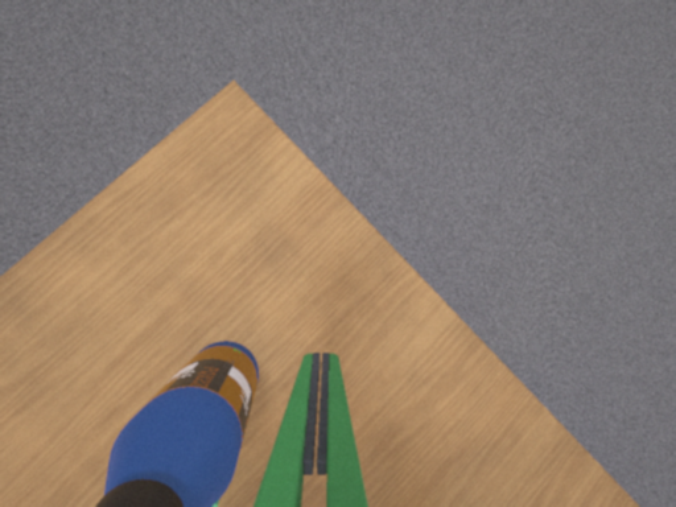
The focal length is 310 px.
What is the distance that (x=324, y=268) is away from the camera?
0.844 feet

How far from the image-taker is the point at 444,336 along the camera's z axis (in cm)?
27.2

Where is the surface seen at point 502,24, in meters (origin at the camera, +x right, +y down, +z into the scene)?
(0.673, -0.939, 1.290)

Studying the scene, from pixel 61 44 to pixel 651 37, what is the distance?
2353mm

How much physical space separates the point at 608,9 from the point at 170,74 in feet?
6.008

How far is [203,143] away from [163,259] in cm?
9.5

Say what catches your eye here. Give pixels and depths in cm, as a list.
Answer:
- bottle (186, 435): 12.5 cm

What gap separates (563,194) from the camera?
1311mm

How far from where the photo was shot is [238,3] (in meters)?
1.127

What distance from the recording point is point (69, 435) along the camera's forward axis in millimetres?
225

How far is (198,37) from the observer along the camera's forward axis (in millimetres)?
1102

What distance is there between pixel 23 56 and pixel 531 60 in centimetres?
184.8

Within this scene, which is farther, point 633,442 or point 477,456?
point 633,442

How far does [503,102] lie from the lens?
1.281 m

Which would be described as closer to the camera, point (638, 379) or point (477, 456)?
point (477, 456)

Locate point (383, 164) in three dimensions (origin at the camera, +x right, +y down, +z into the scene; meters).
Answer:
(0.173, -0.338, 1.194)

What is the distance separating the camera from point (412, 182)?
1.210 meters
